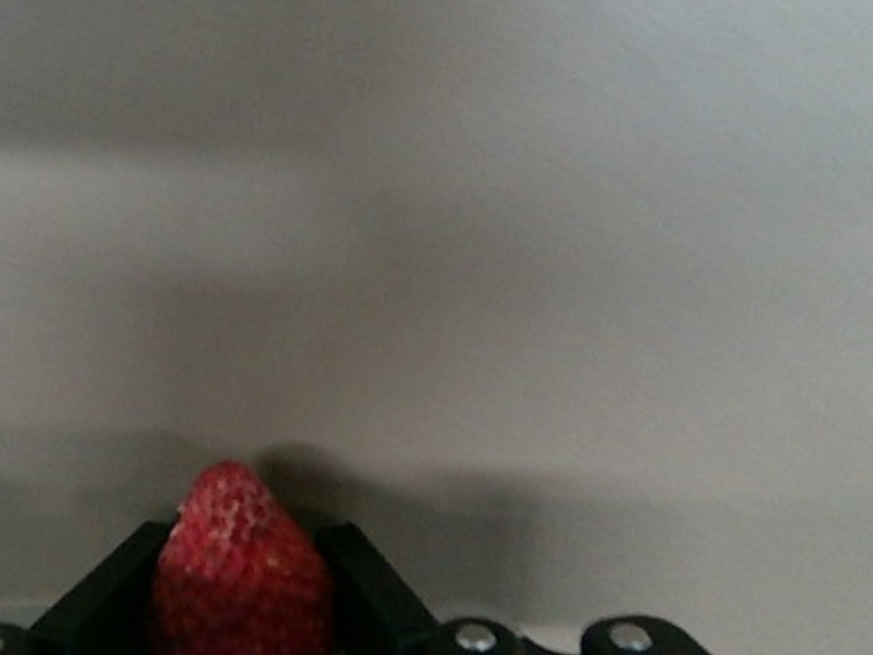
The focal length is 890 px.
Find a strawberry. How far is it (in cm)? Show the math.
Location: (241, 633)
Edges: (152, 595), (331, 595)
Size in the image = 331 − 152 = 179 px
Actual size ≈ 2.7 cm
Distance = focal length × actual size / size in the image = 890 × 2.7 / 179 = 13.4 cm
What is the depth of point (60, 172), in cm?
13.8
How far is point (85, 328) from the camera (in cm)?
14.5
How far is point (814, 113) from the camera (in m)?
0.13
